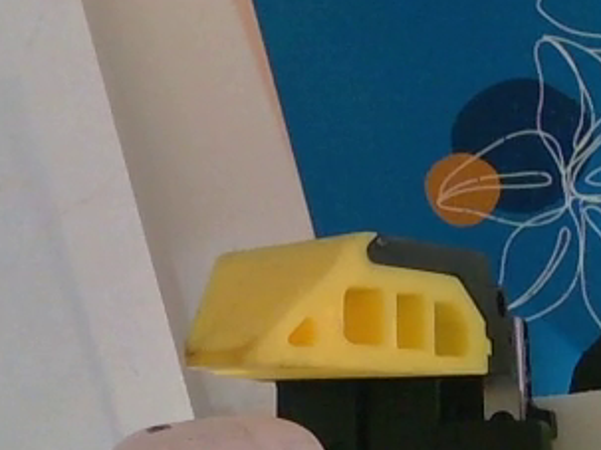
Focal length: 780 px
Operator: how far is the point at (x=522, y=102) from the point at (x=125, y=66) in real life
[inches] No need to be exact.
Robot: 14 in
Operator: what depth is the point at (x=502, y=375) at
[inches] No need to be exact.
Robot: 7 in
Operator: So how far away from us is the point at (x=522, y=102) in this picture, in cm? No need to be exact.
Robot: 66 cm
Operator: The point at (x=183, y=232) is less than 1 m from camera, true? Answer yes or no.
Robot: yes
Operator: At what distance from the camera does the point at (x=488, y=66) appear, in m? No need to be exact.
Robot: 0.67 m
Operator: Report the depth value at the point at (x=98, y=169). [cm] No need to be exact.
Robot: 61 cm
